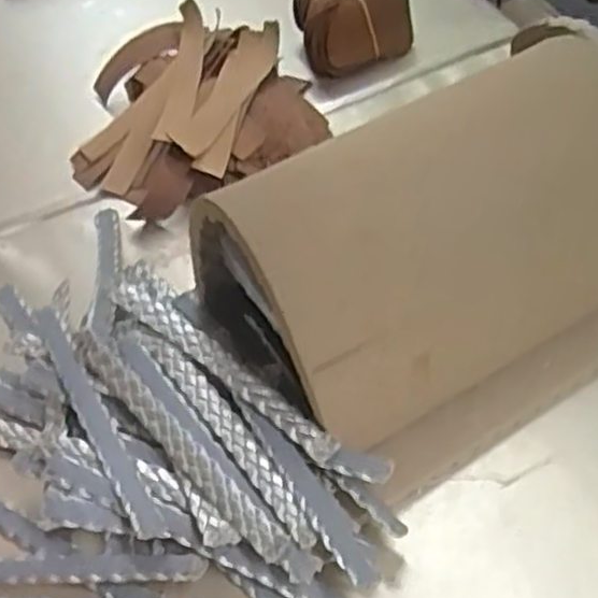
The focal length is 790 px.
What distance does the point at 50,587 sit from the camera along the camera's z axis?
329 millimetres

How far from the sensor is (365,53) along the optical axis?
1.796ft

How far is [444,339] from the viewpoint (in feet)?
1.15

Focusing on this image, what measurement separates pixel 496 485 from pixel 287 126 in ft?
0.83

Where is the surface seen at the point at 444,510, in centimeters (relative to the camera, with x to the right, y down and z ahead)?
(6.6, 9.5, 34.3)

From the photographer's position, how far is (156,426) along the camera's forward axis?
1.125ft

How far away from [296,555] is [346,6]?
0.36 meters

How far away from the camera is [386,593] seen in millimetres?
321

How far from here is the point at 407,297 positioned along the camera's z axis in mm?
335

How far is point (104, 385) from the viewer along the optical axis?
0.36m

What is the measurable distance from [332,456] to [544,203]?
155mm

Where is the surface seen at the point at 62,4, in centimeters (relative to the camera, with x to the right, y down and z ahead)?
(-17.0, -20.9, 63.6)

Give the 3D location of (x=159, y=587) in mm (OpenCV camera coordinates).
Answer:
(-59, 123, 325)

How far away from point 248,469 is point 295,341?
2.37 inches

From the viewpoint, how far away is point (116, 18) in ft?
2.05

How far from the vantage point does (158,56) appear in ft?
1.76
